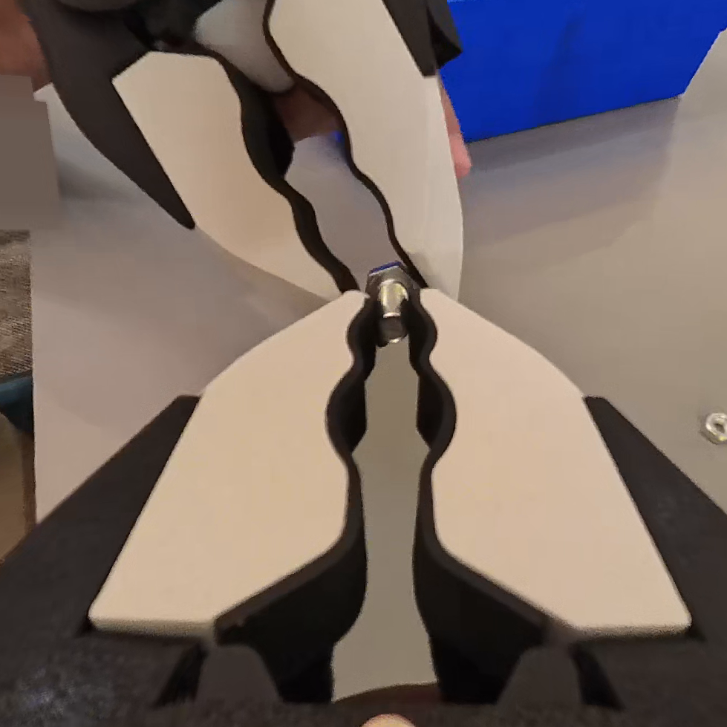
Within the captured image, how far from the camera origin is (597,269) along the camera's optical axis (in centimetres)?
33.1

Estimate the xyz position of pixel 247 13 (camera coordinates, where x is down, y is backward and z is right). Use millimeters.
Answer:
(-93, -157, -31)

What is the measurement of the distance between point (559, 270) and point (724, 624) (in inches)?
11.39

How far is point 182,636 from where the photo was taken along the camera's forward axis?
64mm

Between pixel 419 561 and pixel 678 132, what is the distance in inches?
17.39

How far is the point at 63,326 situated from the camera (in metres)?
0.303

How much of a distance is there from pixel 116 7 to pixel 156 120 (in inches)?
1.02

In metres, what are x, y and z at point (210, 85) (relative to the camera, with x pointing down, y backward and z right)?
(-0.067, -0.144, -0.037)

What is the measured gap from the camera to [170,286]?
0.319 metres

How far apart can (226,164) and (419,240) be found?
0.166 ft

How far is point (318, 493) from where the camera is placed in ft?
0.259

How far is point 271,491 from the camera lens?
8.0cm

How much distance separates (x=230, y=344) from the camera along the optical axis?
298 millimetres

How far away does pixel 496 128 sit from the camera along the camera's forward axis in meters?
0.393

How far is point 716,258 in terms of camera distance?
337 millimetres

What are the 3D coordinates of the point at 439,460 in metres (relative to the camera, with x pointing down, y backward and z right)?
(0.013, -0.084, 0.011)
